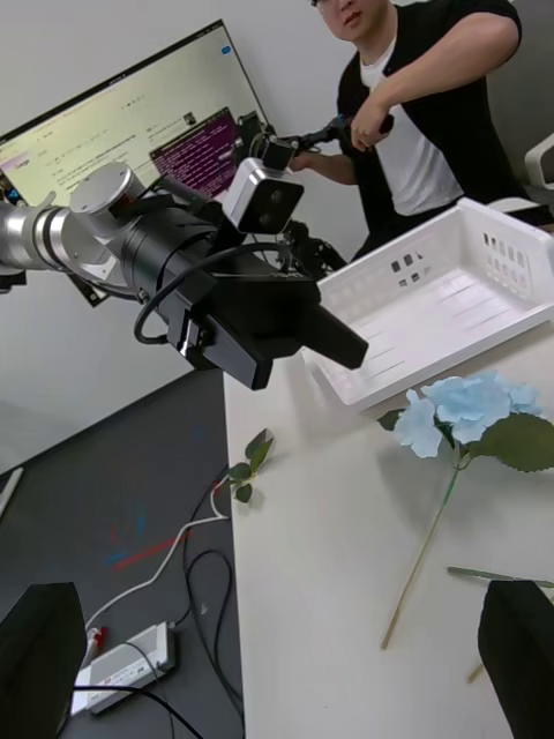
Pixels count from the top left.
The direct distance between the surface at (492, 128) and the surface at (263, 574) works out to 1.2 m.
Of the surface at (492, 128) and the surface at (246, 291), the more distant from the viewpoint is the surface at (492, 128).
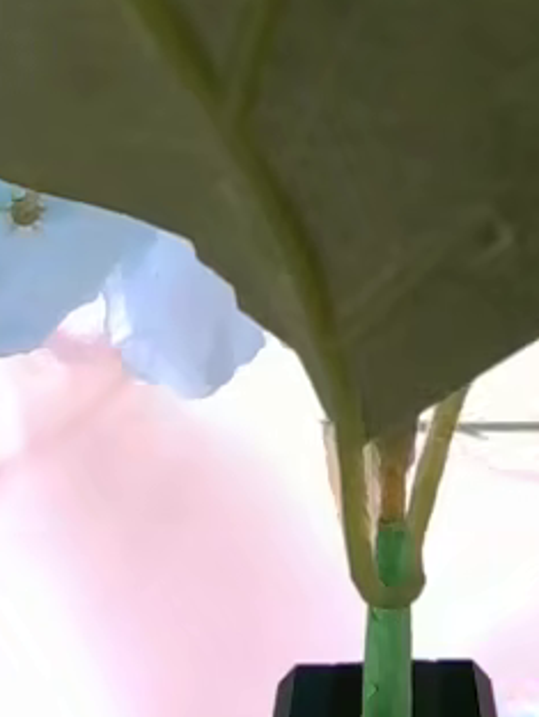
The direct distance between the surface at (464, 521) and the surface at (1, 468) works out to 0.4 m.
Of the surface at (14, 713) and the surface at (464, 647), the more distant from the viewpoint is the surface at (14, 713).
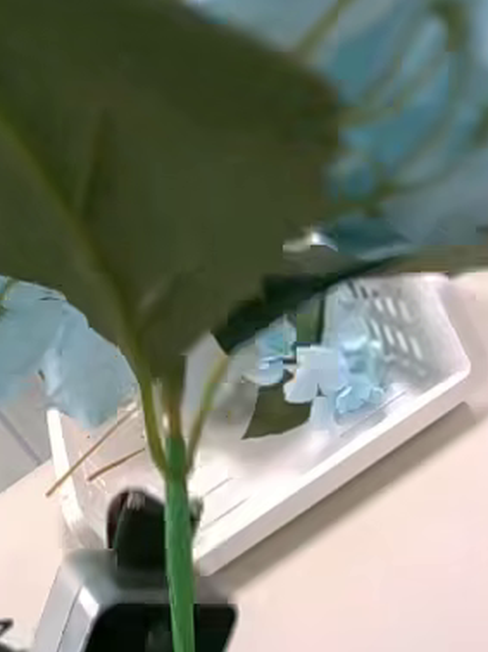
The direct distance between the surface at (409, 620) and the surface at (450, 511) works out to 0.1 m.
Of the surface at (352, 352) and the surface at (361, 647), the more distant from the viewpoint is the surface at (352, 352).
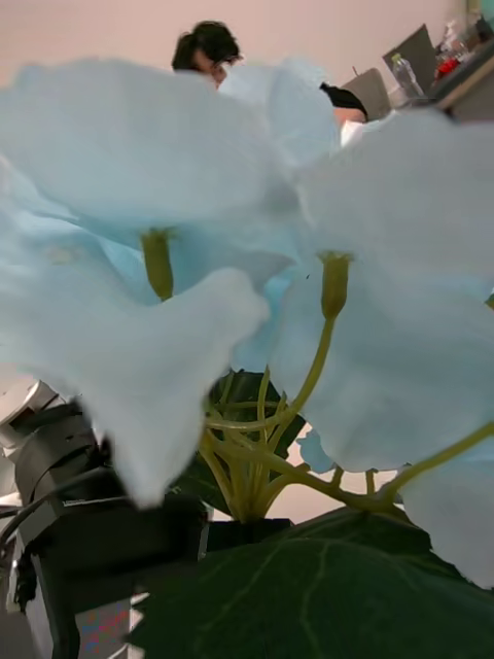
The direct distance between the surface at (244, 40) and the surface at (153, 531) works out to 2.5 m.
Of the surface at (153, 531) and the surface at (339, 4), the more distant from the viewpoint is the surface at (339, 4).
